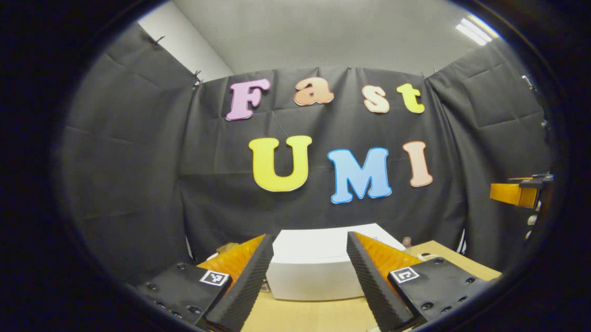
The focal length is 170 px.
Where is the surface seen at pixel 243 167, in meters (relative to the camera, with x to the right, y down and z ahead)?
(-0.287, 0.011, 0.877)

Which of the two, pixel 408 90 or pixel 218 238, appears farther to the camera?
pixel 408 90

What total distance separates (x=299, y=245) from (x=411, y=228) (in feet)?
2.355

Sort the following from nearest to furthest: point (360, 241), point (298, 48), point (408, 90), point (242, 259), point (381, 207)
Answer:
point (242, 259), point (360, 241), point (381, 207), point (408, 90), point (298, 48)

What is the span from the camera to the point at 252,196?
848 millimetres

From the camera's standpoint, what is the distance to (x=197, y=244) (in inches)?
31.60

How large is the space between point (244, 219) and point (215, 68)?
7.742 feet

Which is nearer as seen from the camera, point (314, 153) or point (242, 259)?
point (242, 259)

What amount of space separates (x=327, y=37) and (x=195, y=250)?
2955mm

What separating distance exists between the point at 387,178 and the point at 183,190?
3.933 feet

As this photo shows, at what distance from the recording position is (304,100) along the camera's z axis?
3.158 feet

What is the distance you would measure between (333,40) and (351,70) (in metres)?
1.300

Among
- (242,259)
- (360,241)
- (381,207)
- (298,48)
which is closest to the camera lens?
(242,259)

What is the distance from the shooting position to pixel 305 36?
1595 mm

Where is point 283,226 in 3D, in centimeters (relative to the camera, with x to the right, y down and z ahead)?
(-6.9, 36.2, 81.8)

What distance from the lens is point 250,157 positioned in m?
0.890

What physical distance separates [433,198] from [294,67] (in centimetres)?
143.9

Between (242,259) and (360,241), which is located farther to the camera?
(360,241)

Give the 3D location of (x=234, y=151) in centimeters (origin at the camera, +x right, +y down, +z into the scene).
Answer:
(-35.1, -9.5, 90.1)

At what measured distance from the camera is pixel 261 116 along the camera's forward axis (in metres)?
0.955

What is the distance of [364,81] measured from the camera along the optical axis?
38.64 inches

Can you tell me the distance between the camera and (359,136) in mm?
891

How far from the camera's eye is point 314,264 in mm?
385
